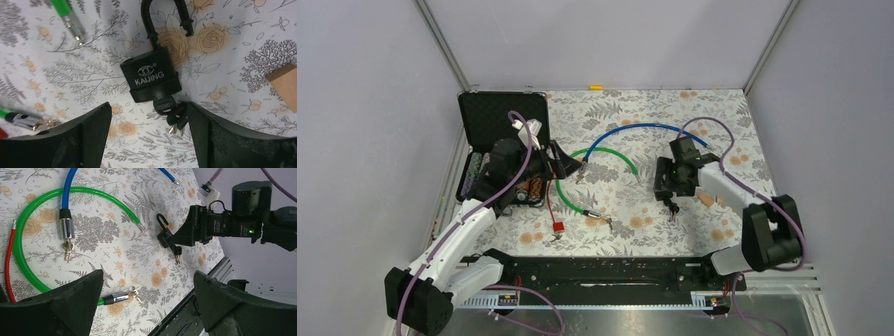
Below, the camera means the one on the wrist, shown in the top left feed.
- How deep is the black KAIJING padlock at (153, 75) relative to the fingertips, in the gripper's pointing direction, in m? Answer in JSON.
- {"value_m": 0.025}
